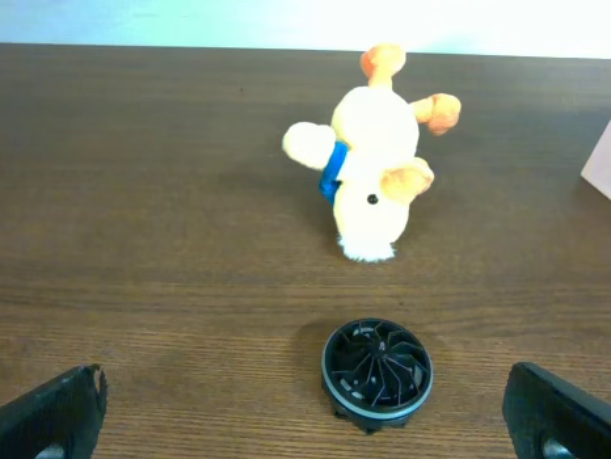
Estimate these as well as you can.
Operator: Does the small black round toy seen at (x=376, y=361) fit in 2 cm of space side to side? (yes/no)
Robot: No
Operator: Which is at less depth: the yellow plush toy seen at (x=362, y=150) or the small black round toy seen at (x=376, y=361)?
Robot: Of the yellow plush toy seen at (x=362, y=150) and the small black round toy seen at (x=376, y=361), nearest the camera position is the small black round toy.
